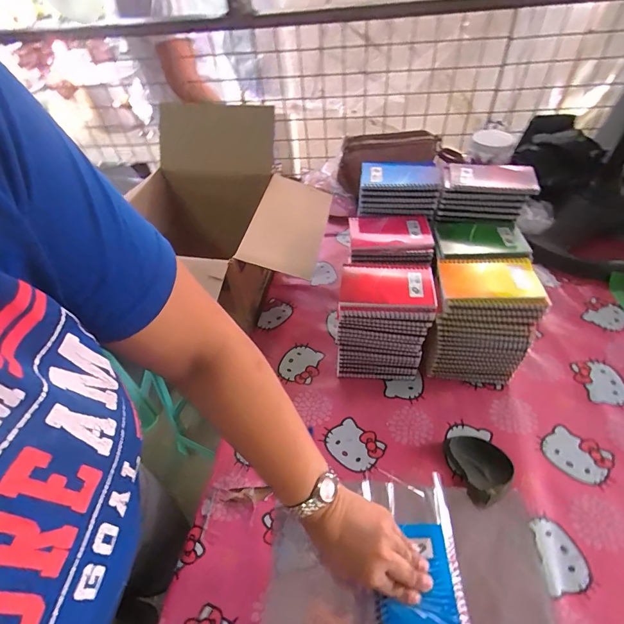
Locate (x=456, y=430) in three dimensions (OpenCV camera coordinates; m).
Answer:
(0.223, 0.183, 0.565)

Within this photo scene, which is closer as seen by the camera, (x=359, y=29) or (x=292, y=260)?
(x=292, y=260)

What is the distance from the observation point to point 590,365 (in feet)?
2.003

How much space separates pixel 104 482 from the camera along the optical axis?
0.720ft

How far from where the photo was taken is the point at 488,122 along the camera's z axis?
1.057 m

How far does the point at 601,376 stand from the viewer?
59.6 cm

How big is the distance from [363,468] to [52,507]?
42.5 centimetres

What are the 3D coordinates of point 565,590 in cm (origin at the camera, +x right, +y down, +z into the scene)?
(29.5, 32.4, 42.5)

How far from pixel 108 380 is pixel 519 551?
514 millimetres

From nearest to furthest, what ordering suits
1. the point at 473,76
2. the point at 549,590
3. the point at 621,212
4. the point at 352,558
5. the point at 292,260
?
the point at 352,558, the point at 549,590, the point at 292,260, the point at 621,212, the point at 473,76

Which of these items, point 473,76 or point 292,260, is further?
point 473,76

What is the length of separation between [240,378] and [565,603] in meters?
0.454

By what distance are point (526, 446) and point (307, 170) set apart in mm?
927

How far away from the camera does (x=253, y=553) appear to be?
476mm

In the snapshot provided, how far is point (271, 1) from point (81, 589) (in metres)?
2.187

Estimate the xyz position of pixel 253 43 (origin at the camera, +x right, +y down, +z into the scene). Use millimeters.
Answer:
(-139, -636, 866)

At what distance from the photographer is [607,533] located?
0.459m

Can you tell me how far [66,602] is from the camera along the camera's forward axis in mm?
194

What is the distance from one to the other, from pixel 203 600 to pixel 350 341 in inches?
15.25

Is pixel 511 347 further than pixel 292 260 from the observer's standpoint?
No

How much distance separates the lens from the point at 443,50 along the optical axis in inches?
37.93

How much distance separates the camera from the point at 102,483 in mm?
218

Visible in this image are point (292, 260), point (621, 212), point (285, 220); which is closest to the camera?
point (292, 260)
